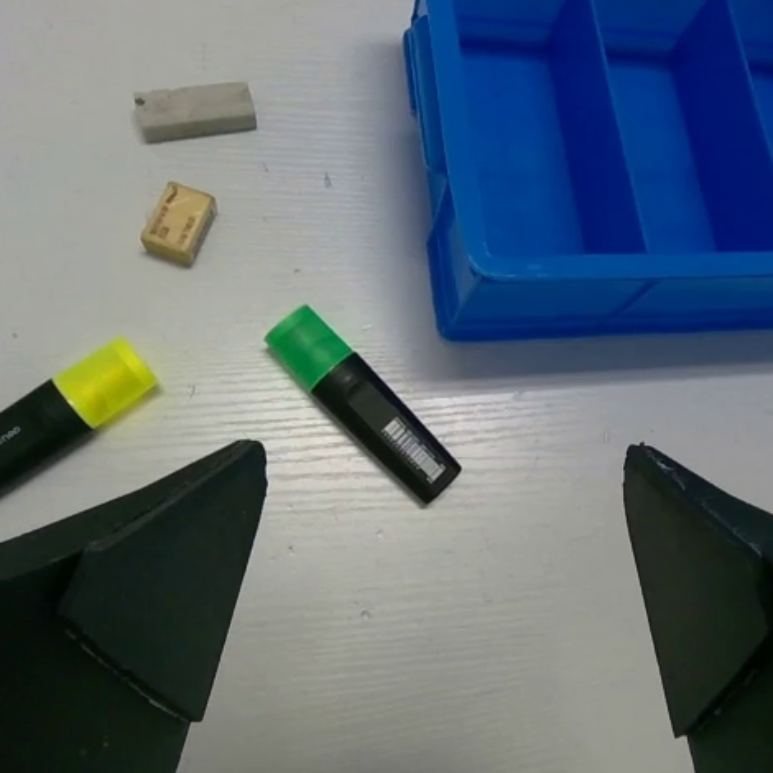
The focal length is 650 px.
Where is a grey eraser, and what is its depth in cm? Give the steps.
Position in the image: (201, 111)
Endpoints: (137, 118), (252, 103)
Size in the image = sqrt((252 - 137)**2 + (118 - 103)**2) = 116 px
True size ~ 5.4 cm
Distance from the camera = focal length * true size / size in the image = 650 * 5.4 / 116 = 30.3 cm
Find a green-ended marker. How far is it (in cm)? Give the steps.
Position in the image: (306, 346)
Endpoints: (281, 322), (446, 485)
Size in the image = sqrt((446 - 281)**2 + (485 - 322)**2) = 232 px
True size ~ 10.3 cm
Distance from the camera = focal length * true size / size in the image = 650 * 10.3 / 232 = 28.9 cm
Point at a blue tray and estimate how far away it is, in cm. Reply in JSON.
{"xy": [661, 157], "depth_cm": 37.6}
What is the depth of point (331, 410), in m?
0.29
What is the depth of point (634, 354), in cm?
34.0
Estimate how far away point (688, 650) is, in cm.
10.6
